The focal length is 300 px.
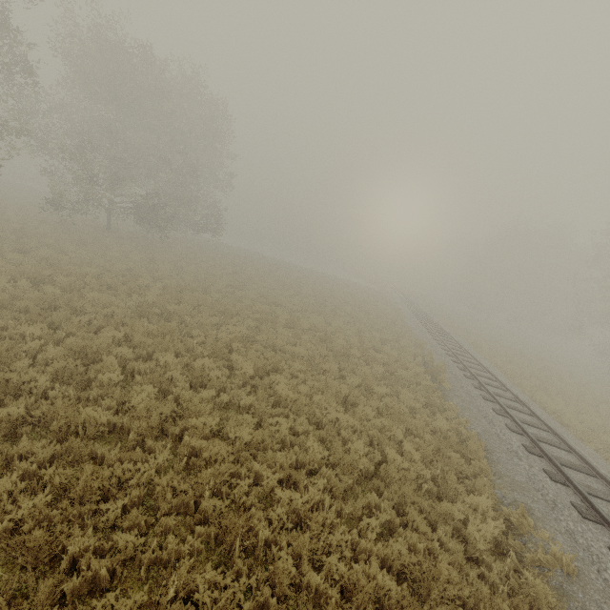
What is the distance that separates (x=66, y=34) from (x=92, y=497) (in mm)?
29423

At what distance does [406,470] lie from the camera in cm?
769

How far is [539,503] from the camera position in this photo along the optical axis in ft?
24.4

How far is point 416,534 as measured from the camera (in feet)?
18.3

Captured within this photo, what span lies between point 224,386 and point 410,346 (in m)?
14.2

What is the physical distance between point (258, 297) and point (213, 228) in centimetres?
1872

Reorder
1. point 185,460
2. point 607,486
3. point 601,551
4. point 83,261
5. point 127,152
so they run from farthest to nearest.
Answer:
point 127,152 > point 83,261 > point 607,486 > point 601,551 > point 185,460

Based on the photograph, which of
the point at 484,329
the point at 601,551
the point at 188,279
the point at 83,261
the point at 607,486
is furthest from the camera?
the point at 484,329

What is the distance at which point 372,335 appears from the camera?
1884cm

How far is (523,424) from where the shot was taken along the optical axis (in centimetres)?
1166

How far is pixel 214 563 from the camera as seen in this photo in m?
4.56

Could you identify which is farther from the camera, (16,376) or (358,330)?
(358,330)

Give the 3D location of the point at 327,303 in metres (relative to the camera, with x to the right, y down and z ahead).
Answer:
(1.82, -0.12, 24.75)

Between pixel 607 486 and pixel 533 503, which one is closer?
pixel 533 503

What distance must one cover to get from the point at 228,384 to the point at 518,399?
523 inches

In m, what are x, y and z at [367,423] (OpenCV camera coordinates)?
(1.84, 3.50, 8.99)

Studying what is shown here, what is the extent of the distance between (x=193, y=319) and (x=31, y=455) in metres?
7.96

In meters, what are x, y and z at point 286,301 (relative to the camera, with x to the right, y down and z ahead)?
(-1.29, -0.23, 21.25)

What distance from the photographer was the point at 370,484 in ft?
22.9

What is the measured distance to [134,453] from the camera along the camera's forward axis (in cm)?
554
